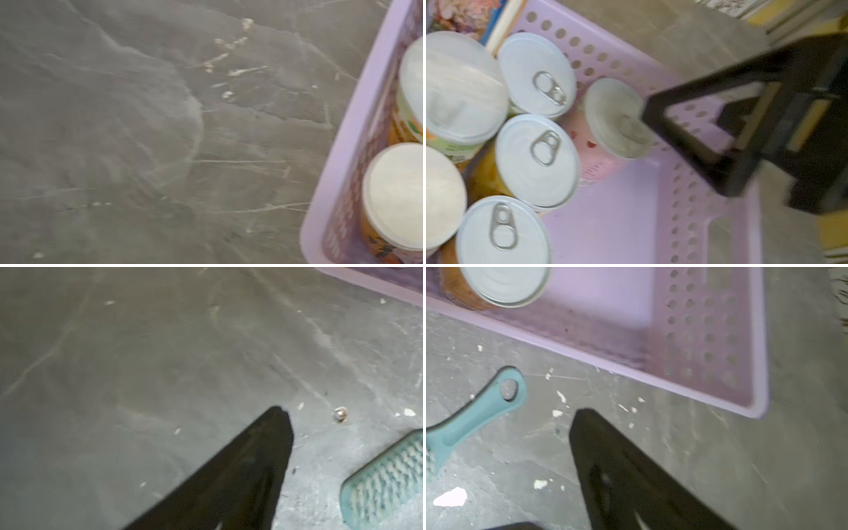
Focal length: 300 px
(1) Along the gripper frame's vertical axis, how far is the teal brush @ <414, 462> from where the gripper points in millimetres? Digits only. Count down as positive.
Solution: 132
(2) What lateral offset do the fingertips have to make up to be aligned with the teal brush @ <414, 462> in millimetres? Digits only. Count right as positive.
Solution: -9
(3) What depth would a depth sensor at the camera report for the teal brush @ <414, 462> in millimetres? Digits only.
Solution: 213
